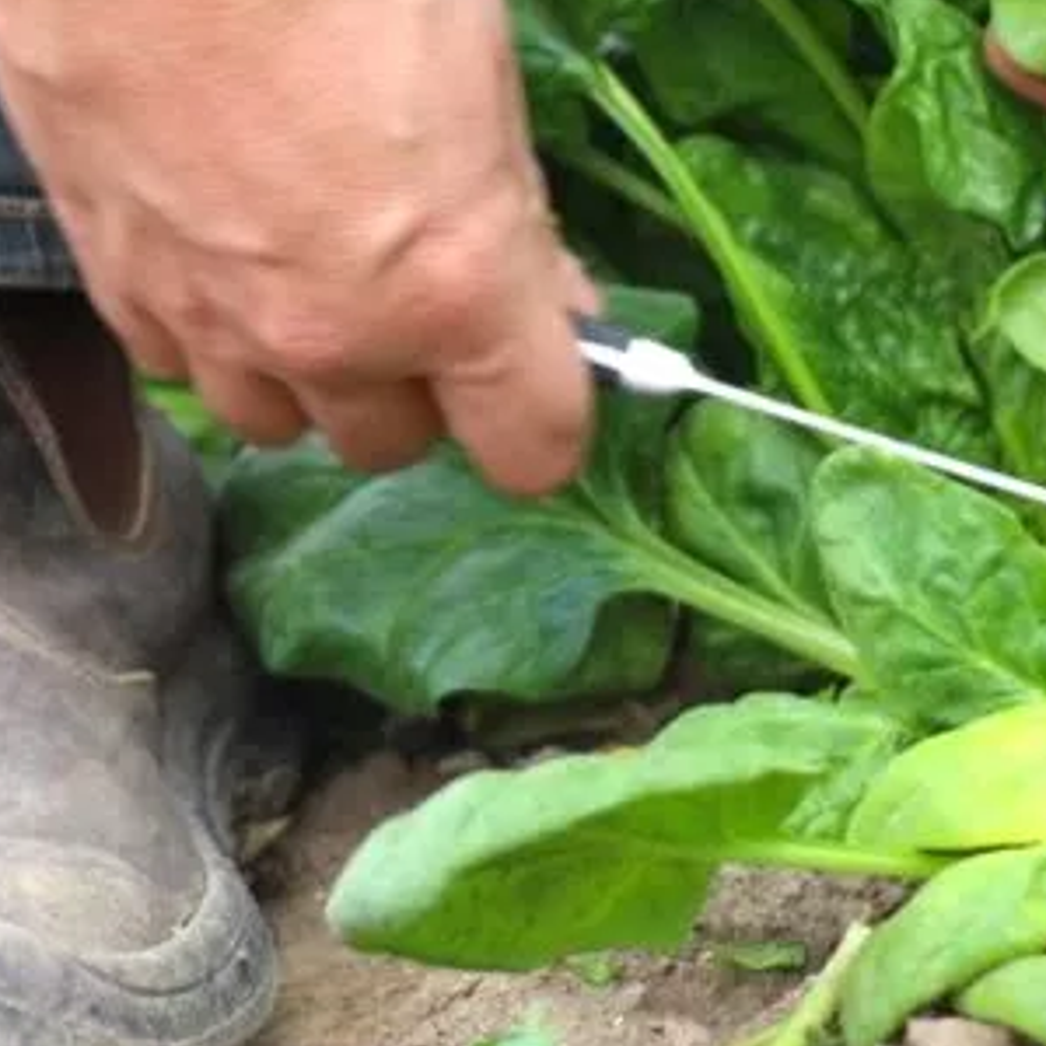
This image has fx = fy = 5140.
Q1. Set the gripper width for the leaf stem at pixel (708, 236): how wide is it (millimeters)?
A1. 7 mm.

